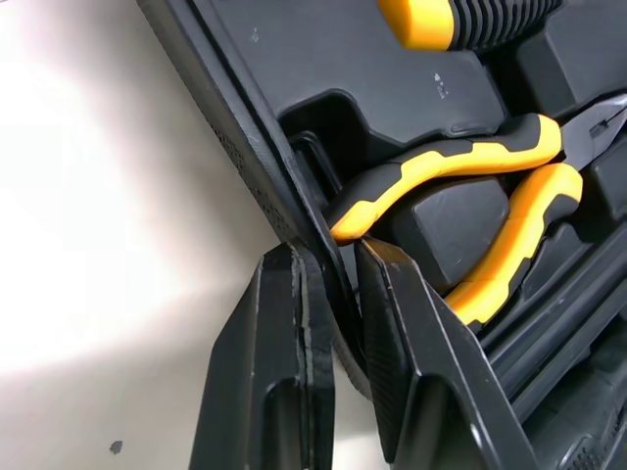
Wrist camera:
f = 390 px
Prompt: If you stretched a string from the long-nose pliers at (473, 160) straight to the spot at pixel (351, 14), how long would it be in cm?
Response: 5.4

Prompt: Does the gap between the lens and the spot at pixel (575, 197) exceed 10 centimetres?
Response: yes

Prompt: Need depth of the spot at pixel (544, 313) from the camera. In cm, please.
Response: 12.9

Prompt: Compared with the long-nose pliers at (473, 160), is the spot at pixel (466, 337) closer to the camera?
Response: yes

Prompt: Give me the range from the camera to the spot at pixel (329, 65). In cm, please.
Response: 9.8

